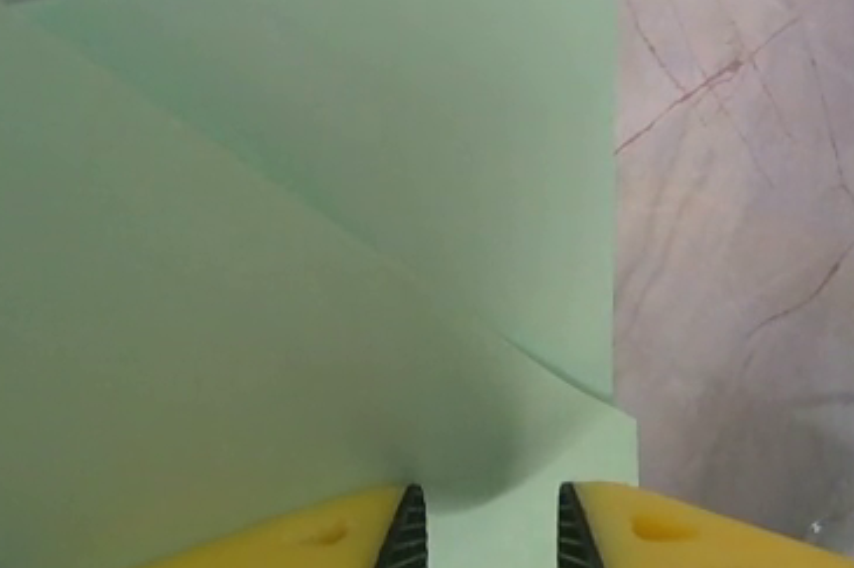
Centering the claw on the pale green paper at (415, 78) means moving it 0.6 centimeters left and 4.6 centimeters up.
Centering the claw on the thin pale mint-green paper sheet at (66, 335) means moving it 2.9 centimeters left and 3.5 centimeters up.
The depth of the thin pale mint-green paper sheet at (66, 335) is 6.3 centimeters.
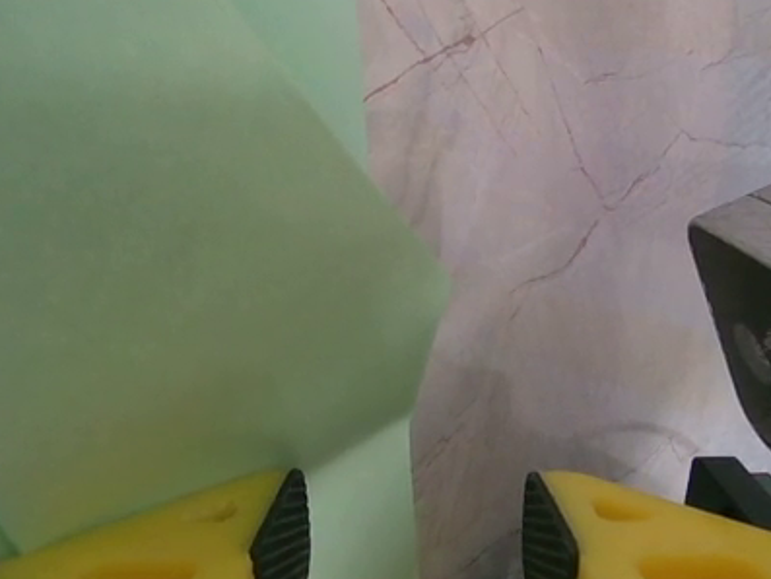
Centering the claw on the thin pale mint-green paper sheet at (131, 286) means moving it 2.8 centimeters left and 3.4 centimeters up.
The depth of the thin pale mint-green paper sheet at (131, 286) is 7.4 centimeters.
